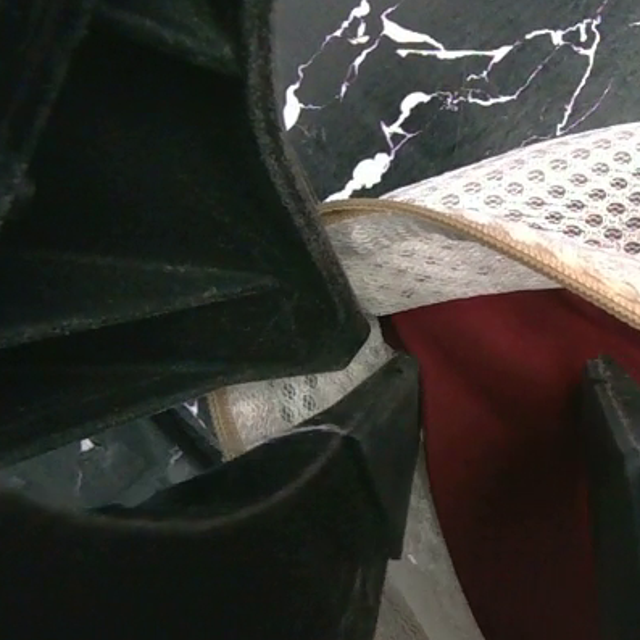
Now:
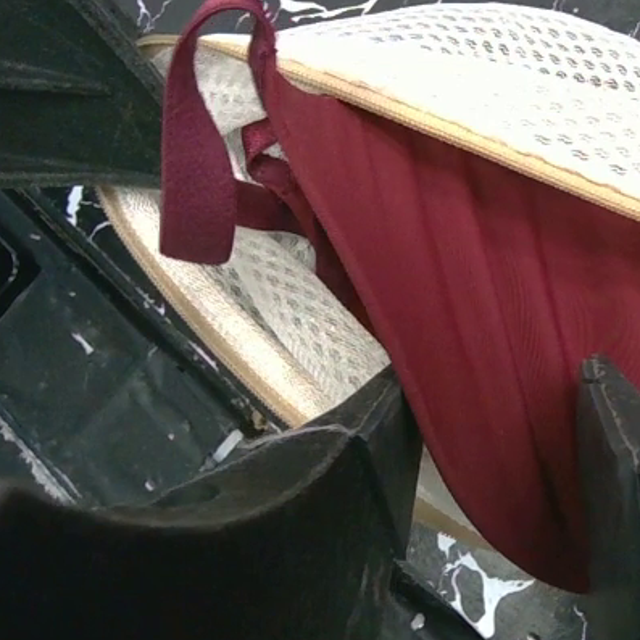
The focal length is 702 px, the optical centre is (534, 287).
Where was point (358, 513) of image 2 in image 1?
on the gripper
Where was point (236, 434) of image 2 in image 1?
hidden
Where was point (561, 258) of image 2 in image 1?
out of view
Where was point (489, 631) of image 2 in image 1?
out of view
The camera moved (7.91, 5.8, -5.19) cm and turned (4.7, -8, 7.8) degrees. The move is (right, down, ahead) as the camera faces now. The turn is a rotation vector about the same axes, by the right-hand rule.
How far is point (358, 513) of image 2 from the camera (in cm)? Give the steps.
In image 1: it moves with the camera, so can't triangulate
Depth ≈ 8.9 cm
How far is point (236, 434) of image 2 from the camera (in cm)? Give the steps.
In image 1: hidden, so can't triangulate
Depth ≈ 26.4 cm
